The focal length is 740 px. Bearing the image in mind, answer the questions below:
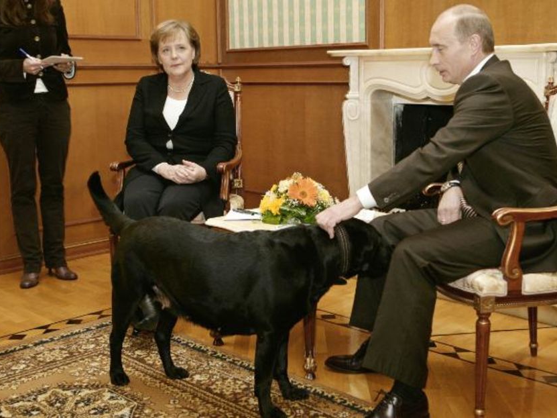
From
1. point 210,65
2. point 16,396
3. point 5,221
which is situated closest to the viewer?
point 16,396

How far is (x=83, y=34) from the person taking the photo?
4.66 meters

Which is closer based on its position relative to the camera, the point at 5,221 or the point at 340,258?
the point at 340,258

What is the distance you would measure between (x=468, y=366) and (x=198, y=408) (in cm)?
109

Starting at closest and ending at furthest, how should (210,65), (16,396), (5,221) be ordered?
(16,396), (5,221), (210,65)

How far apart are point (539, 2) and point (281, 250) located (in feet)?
7.20

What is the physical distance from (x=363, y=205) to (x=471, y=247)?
40 centimetres

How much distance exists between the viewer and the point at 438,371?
2.89m

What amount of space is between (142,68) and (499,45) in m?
2.37

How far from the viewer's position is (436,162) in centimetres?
234

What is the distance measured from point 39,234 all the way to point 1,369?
1448 mm

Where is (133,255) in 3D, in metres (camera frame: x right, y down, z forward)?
(-0.48, 0.15, 2.48)

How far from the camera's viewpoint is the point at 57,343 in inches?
127

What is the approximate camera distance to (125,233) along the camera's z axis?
8.35 feet

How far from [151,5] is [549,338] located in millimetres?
3309

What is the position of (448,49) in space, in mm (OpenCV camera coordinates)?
(573, -537, 2494)

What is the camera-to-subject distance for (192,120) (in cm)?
355

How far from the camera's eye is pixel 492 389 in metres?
2.71

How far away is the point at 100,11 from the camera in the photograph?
15.5 feet

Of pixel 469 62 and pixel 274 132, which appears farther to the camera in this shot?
pixel 274 132

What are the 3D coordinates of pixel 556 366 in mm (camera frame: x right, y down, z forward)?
(1108, 628, 2921)

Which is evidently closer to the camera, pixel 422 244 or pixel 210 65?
pixel 422 244

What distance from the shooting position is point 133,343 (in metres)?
3.23
